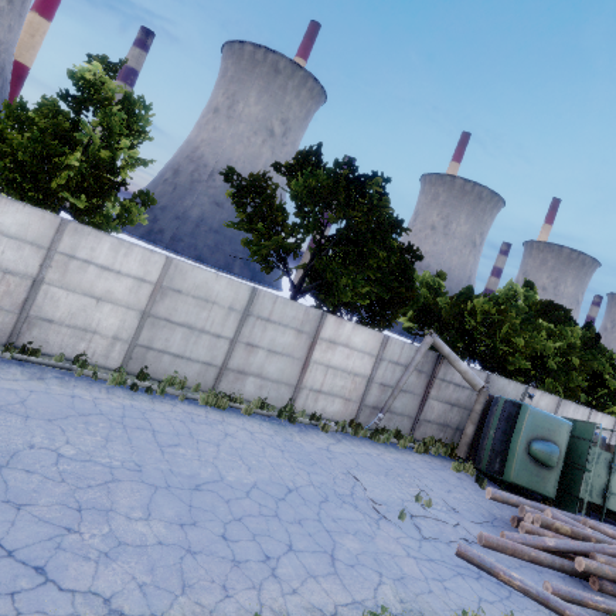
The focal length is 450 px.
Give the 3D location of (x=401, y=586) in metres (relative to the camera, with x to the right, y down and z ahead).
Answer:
(1.78, 5.09, 8.99)

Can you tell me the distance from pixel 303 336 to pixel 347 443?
391 cm

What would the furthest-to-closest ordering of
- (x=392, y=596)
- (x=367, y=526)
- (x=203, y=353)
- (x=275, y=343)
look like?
(x=275, y=343)
(x=203, y=353)
(x=367, y=526)
(x=392, y=596)

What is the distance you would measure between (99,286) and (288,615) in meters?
9.87

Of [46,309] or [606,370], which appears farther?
[606,370]

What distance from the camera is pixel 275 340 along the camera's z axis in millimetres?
16172

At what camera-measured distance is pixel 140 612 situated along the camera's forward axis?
20.9ft

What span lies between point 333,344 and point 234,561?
978 centimetres

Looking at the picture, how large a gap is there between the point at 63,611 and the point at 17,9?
99.4 metres

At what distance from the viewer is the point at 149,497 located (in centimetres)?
879

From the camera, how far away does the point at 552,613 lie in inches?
396

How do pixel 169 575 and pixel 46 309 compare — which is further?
pixel 46 309

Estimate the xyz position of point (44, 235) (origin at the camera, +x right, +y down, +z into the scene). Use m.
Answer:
(-7.07, -2.04, 12.68)

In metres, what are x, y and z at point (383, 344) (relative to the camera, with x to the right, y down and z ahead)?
(3.01, 1.35, 17.98)

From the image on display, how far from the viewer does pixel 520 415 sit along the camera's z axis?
16.8m

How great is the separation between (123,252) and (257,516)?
8.21m

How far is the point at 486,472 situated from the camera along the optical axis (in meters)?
17.4

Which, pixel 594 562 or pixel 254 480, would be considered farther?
pixel 594 562

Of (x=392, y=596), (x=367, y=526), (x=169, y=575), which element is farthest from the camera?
(x=367, y=526)

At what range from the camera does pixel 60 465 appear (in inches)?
345

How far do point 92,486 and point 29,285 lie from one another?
6841mm

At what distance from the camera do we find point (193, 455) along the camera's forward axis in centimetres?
1097

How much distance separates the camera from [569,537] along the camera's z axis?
1299cm
